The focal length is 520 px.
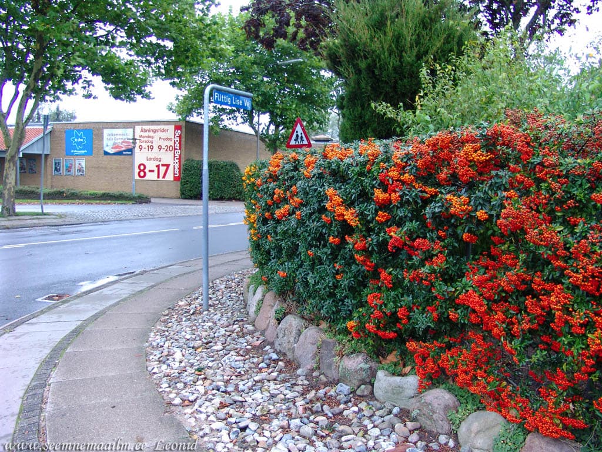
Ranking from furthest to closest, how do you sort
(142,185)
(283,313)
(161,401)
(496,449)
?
(142,185), (283,313), (161,401), (496,449)

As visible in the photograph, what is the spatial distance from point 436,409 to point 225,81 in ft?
103

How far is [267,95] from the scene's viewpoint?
1277 inches

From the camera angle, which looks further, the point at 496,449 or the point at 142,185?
the point at 142,185

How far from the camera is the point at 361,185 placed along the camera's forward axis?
3.98 meters

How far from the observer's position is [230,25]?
31.5 metres

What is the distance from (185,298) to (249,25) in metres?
8.44

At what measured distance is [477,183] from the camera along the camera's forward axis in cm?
323

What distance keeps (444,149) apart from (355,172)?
0.80 m

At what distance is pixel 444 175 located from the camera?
11.0 feet

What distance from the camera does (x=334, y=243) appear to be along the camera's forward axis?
14.0ft

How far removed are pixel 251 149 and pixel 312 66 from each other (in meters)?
10.4

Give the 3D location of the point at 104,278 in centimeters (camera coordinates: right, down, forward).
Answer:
(-361, 97, 946)

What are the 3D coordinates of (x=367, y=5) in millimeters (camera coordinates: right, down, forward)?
(961, -3179, 7426)

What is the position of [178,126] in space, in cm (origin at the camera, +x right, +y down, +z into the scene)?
(-814, -658, 3425)

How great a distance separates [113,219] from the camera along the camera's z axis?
20203 mm

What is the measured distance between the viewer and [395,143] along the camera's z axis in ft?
13.5

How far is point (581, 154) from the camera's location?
273cm

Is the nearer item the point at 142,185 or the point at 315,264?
the point at 315,264

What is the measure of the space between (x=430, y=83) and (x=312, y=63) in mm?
26728

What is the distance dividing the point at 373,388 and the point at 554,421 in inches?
59.1

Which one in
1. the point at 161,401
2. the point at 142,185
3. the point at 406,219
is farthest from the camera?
the point at 142,185

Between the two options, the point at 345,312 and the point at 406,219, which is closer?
the point at 406,219
